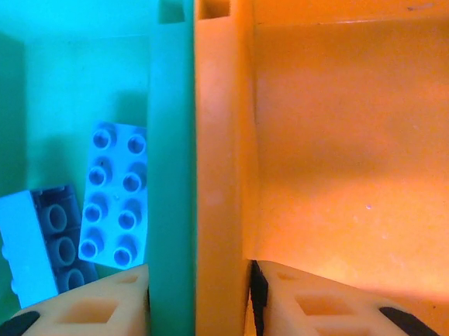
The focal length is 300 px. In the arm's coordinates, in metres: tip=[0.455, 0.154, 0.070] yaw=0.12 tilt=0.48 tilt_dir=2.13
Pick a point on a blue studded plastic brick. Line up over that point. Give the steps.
Blue studded plastic brick: at (38, 263)
Where the gripper would land: (206, 275)
Error right in the picture ≈ -0.077 m
Error up in the picture ≈ -0.007 m, ignoring height (the point only appears above the landing spot because of the viewpoint)
Picture right, in the arm's axes = (cos(yaw), sin(yaw)) = (cos(0.12), sin(0.12)) = (0.993, 0.120)
Picture up, in the arm's axes = (-sin(yaw), cos(yaw)) = (-0.120, 0.993)
Move = error right * picture right + error up * picture up = -0.077 * (0.993, 0.120) + (-0.007) * (-0.120, 0.993) = (-0.076, -0.016) m
Goal = tip + move = (0.455, 0.154) + (-0.076, -0.016) = (0.379, 0.138) m
Length of the move = sqrt((-0.076)^2 + (-0.016)^2) = 0.078 m
Lined up before the move (within 0.02 m)? 0.078 >= 0.02, so no
